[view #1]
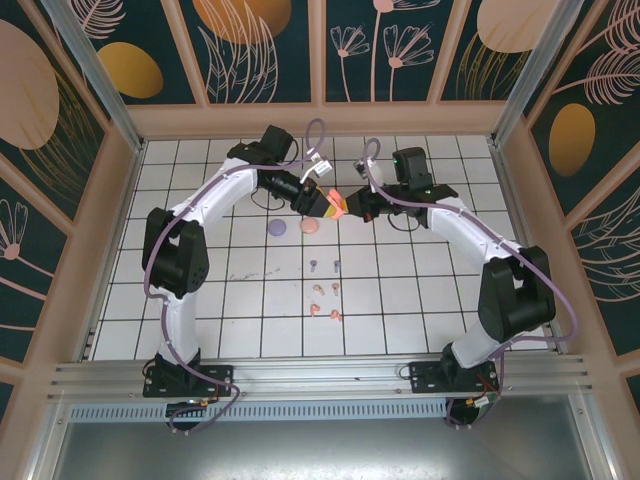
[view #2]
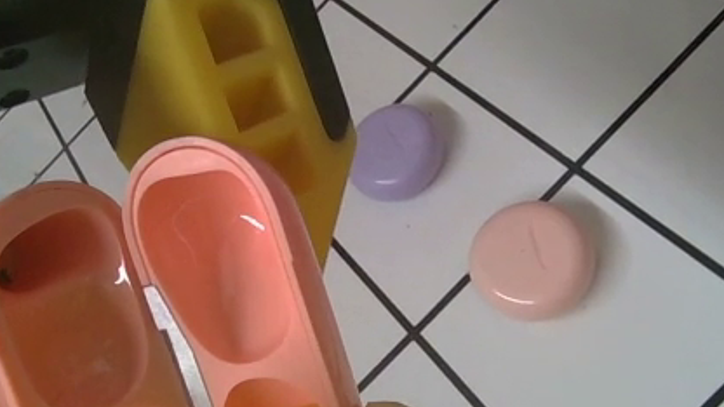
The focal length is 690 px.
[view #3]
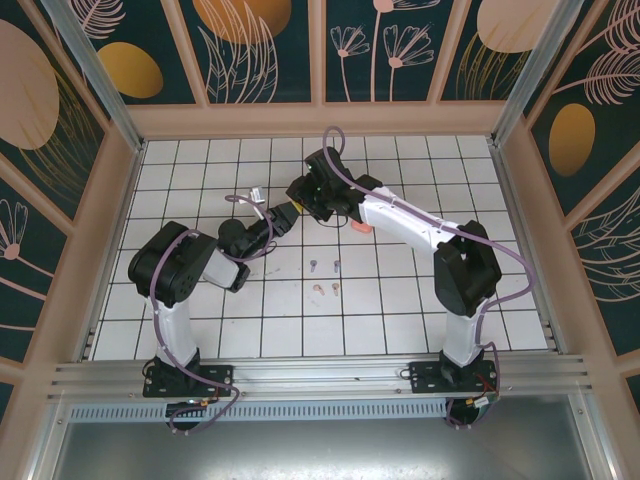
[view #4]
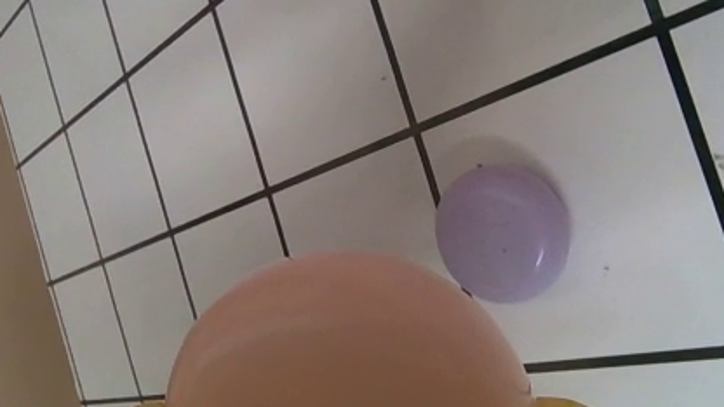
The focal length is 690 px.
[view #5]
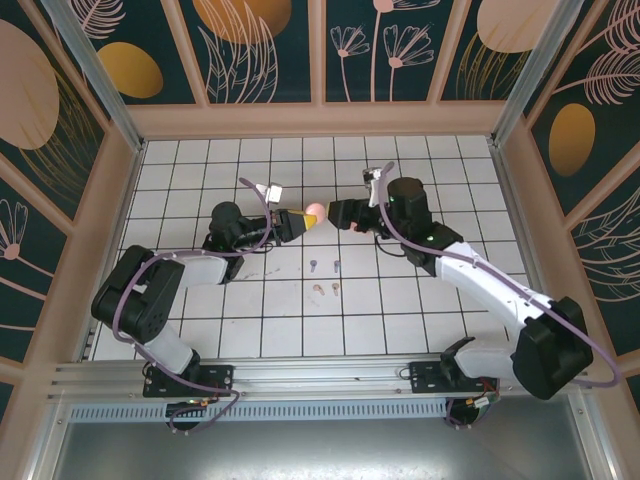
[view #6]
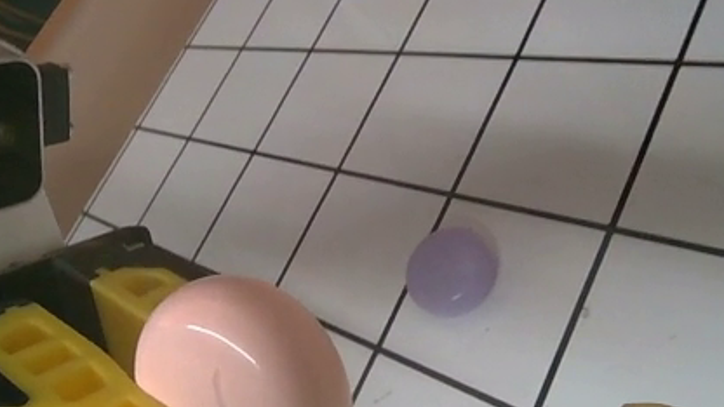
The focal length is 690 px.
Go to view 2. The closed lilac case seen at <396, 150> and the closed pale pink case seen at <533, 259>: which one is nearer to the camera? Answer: the closed pale pink case
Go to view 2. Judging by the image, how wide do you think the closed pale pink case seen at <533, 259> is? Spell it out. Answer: two inches
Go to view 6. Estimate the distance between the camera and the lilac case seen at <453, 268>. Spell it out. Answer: fourteen inches
